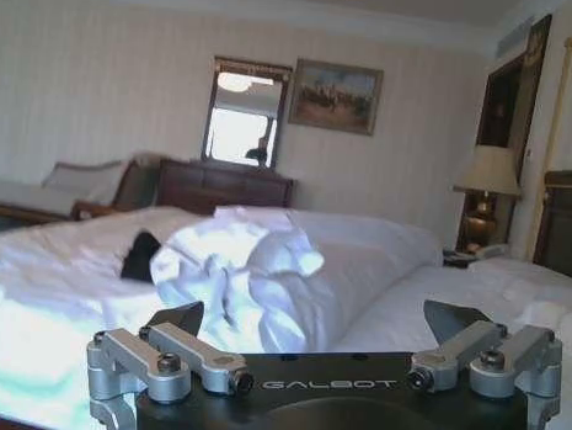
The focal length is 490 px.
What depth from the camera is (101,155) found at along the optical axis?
15.106 feet

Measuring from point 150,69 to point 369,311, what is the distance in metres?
3.79

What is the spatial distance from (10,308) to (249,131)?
3.66 m

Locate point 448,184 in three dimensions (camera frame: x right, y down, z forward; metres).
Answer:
(1.464, -0.280, 4.364)

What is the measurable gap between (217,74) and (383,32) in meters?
1.55

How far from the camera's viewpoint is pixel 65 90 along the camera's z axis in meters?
4.58

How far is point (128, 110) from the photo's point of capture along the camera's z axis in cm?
455.0

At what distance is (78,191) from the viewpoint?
14.463 feet

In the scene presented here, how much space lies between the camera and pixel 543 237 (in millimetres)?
2592

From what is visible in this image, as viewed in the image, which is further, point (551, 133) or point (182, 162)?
point (182, 162)

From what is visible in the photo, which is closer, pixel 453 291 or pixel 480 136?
pixel 453 291

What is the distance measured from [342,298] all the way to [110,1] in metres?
4.35

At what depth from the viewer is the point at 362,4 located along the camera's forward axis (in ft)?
13.53

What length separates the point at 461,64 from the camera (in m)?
4.28

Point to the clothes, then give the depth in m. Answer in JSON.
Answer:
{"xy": [140, 255], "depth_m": 1.302}

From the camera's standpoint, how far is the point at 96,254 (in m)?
1.36

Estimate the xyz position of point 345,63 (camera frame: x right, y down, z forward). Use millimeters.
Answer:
(535, -1374, 4358)

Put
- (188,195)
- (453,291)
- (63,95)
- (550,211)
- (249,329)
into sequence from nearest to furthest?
(249,329) < (453,291) < (550,211) < (188,195) < (63,95)
